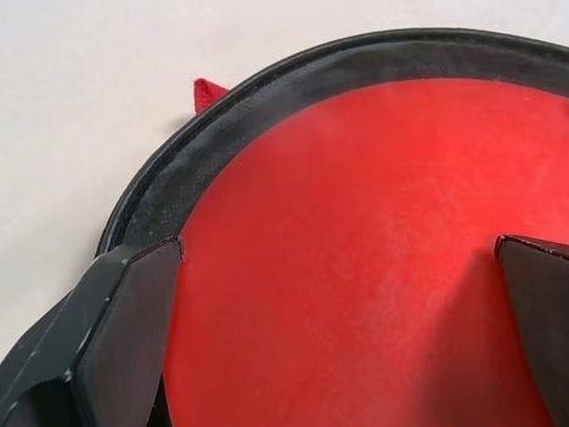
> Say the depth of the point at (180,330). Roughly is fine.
4 inches.
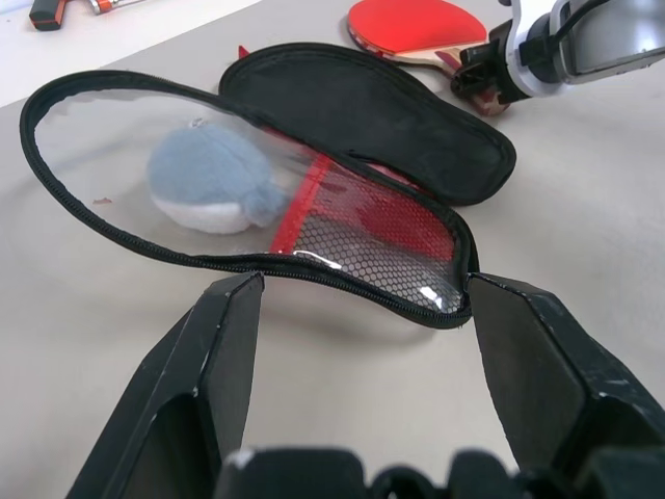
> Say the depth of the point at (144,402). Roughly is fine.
2 inches.
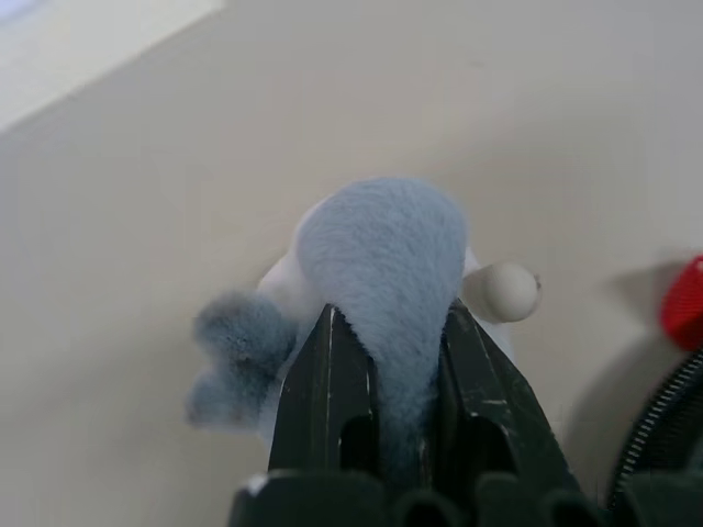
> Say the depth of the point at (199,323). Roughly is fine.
4 inches.
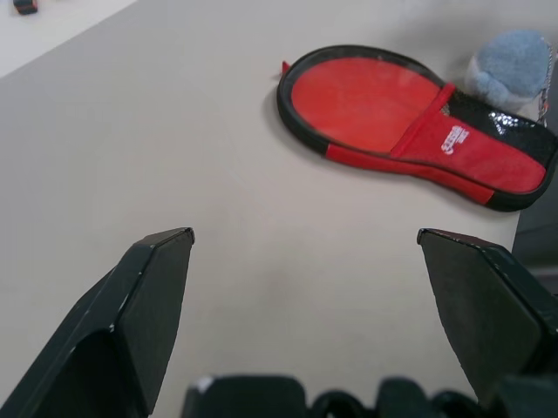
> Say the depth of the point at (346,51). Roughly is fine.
15 inches.
